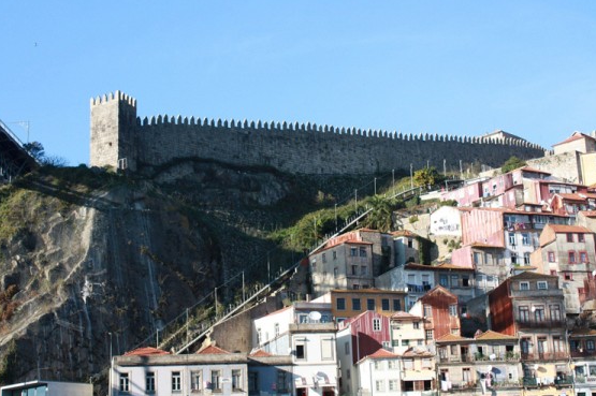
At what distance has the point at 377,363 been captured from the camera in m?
69.4

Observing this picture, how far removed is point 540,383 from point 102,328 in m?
28.1

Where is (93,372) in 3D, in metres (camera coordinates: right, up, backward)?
(-12.81, -10.99, -76.01)

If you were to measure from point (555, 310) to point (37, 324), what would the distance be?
32.4 m

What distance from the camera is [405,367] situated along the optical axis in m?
69.7

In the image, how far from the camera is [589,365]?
2830 inches

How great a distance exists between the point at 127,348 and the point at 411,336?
18.7 m

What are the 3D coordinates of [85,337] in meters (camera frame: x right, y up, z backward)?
(-13.58, -8.92, -77.32)

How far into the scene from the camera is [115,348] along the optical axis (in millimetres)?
78198

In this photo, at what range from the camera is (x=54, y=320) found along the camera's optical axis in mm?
77070

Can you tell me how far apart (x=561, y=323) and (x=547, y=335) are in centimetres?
130

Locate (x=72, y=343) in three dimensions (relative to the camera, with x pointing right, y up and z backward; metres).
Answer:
(-14.28, -9.25, -76.63)

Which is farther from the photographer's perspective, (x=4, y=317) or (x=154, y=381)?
(x=4, y=317)

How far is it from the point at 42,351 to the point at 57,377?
1.91m

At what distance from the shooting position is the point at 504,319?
2992 inches

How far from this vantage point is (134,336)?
79702 millimetres

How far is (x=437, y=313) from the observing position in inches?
3007

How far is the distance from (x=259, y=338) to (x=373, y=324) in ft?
26.8

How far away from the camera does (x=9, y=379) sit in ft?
240

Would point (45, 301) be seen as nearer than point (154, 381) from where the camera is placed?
No
